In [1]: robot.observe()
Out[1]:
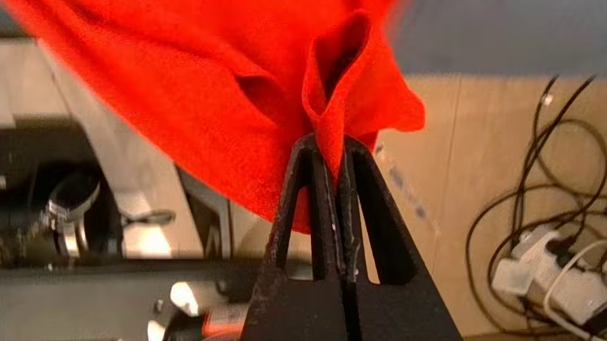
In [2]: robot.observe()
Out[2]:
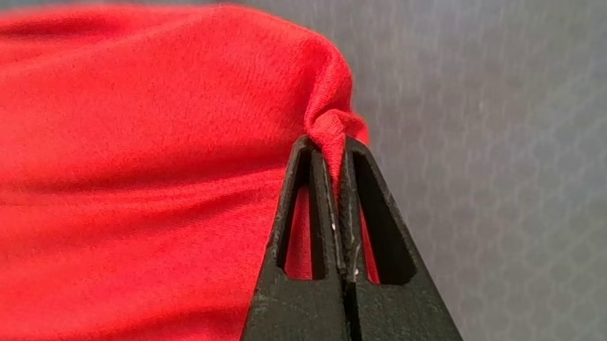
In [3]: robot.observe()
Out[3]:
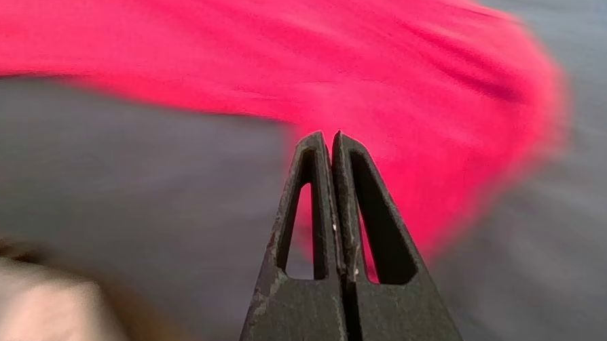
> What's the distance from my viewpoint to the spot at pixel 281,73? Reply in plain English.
Approximately 12.2 inches.
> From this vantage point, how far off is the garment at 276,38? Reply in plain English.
Estimated at 12.7 inches.
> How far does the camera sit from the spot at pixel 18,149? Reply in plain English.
That's 13.1 inches.
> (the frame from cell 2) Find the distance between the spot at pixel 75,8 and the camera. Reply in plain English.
The camera is 4.9 inches from the spot at pixel 75,8.
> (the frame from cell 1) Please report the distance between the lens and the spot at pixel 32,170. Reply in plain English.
It's roughly 20.9 inches from the lens.
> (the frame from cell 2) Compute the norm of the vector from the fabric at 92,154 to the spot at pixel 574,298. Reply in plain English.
5.6 inches
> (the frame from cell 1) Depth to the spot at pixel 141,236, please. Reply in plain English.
Somewhere near 22.7 inches.
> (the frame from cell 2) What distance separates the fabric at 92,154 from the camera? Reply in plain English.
About 5.0 inches from the camera.
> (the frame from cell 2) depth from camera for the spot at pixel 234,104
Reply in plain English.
4.9 inches from the camera.
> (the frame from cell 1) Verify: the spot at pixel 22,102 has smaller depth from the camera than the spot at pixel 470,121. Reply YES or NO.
YES
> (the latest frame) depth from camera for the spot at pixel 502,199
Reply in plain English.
The spot at pixel 502,199 sits about 12.3 inches away.
